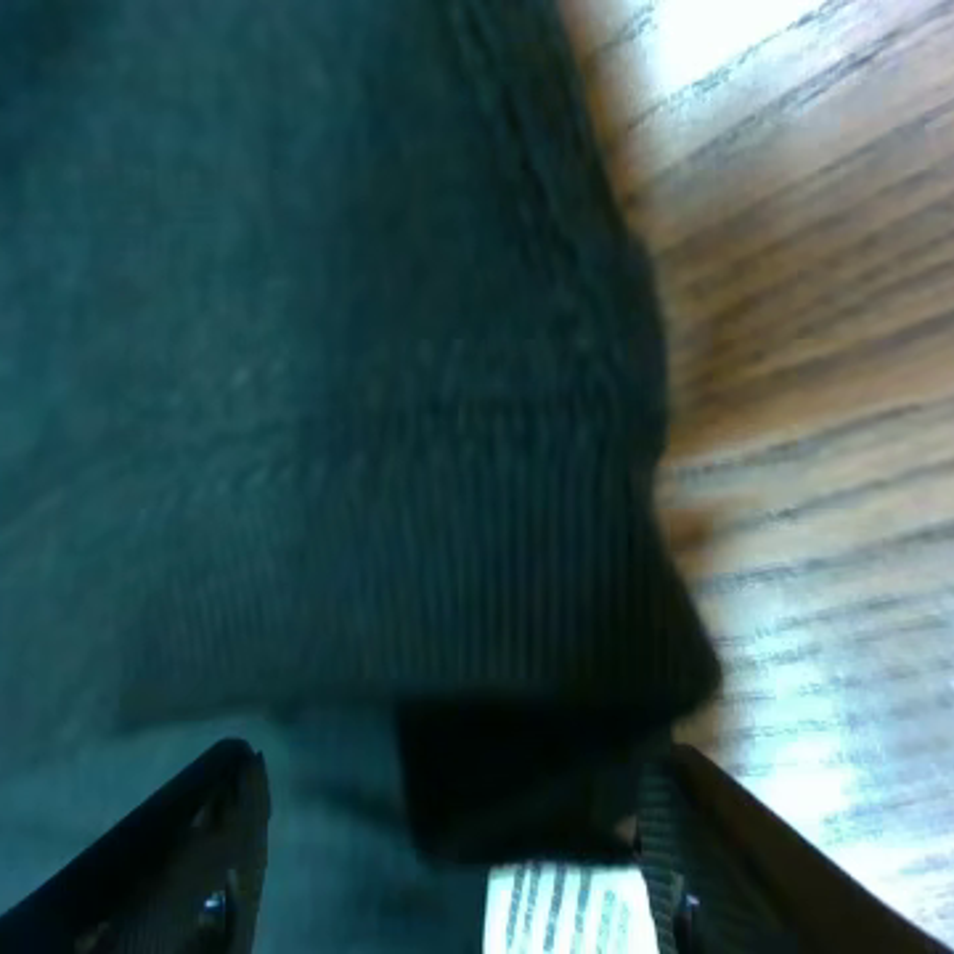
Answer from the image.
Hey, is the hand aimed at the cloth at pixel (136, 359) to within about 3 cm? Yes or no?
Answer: No
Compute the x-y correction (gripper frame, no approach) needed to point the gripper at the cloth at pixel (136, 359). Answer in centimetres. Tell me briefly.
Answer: You'd move 5.2 cm left and 2.9 cm up.
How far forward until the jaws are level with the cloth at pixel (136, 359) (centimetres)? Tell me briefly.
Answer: Around 6.4 cm forward.
